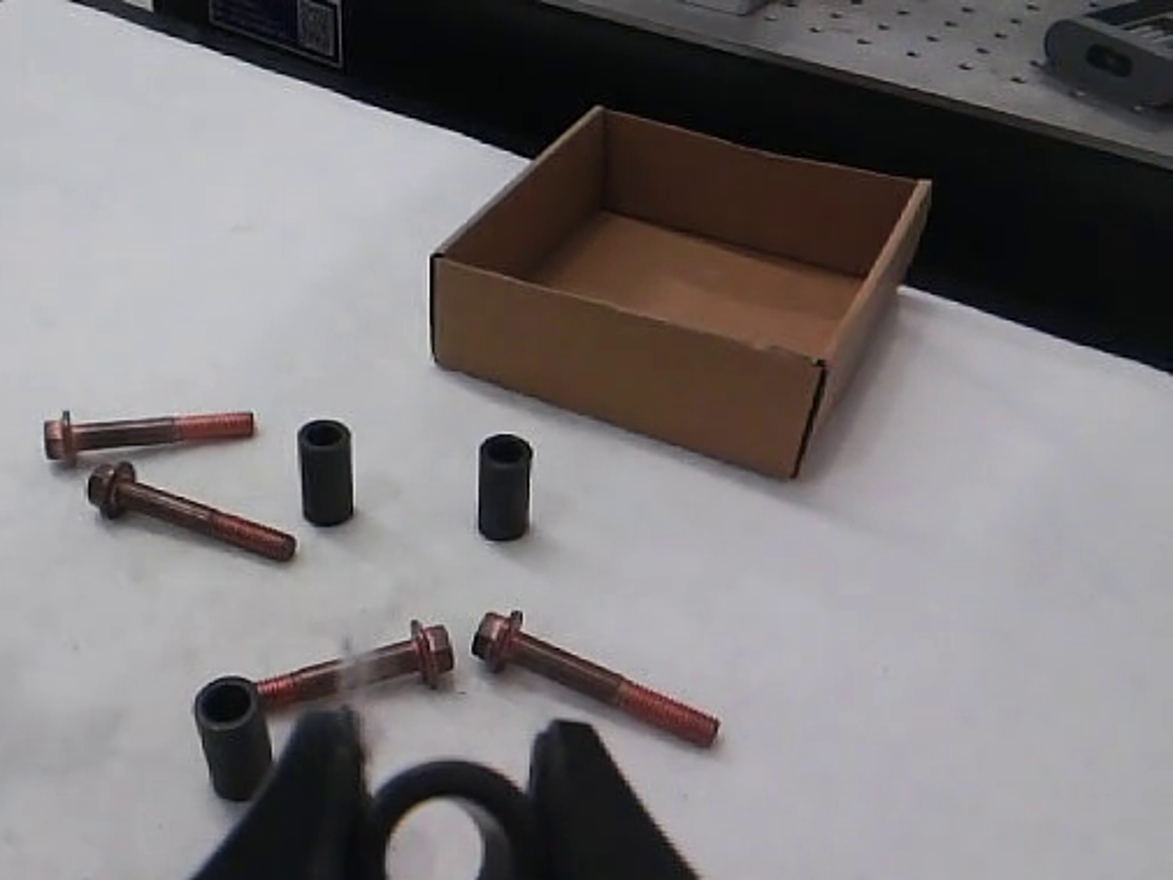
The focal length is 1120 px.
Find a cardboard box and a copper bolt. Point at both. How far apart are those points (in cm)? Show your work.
Cardboard box: pixel (674, 284), depth ≈ 48.5 cm
Copper bolt: pixel (500, 644), depth ≈ 32.6 cm
Offset across the image ≈ 15.9 cm
Depth offset = 48.5 - 32.6 = 15.9 cm
Straight-line distance = √(offset across the image² + depth offset²) = √(15.9² + 15.9²) = 22.5 cm
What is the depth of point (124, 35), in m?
0.678
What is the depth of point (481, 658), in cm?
33.2
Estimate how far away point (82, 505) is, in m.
0.380
